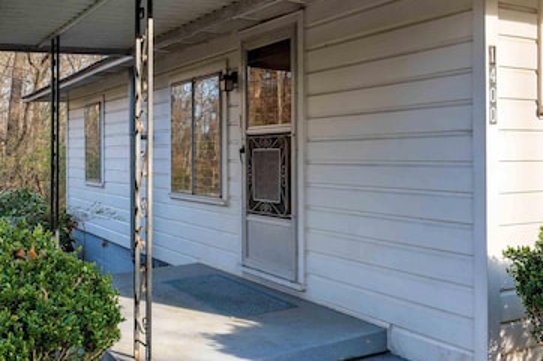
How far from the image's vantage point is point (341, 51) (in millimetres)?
4074

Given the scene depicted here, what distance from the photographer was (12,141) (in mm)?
13505

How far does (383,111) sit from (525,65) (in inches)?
34.0

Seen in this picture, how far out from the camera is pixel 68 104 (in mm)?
11047

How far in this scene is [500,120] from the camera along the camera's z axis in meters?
3.12

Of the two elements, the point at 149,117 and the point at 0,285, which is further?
the point at 149,117

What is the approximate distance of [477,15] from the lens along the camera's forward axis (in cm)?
308

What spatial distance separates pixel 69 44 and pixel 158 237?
8.19 ft

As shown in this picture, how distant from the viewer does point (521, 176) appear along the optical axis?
323 cm

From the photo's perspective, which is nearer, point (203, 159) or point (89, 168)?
point (203, 159)

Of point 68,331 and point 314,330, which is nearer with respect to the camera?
point 68,331

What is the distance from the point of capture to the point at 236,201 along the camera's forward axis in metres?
5.47

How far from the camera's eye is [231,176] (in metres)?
5.57

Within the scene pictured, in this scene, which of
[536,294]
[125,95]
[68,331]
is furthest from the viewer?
[125,95]

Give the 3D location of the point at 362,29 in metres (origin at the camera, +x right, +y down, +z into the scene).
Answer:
(0.58, -0.97, 3.88)

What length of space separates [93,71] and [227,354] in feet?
17.5

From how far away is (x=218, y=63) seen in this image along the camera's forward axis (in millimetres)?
5692

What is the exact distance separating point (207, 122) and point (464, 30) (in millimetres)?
3251

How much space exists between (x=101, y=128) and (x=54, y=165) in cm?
401

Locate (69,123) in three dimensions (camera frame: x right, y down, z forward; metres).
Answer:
(-3.67, -1.04, 11.20)

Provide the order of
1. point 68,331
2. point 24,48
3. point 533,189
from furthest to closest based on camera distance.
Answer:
point 24,48 > point 533,189 > point 68,331

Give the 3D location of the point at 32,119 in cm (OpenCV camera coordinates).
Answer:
(-542, -140, 1399)

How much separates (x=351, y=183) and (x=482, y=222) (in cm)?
110
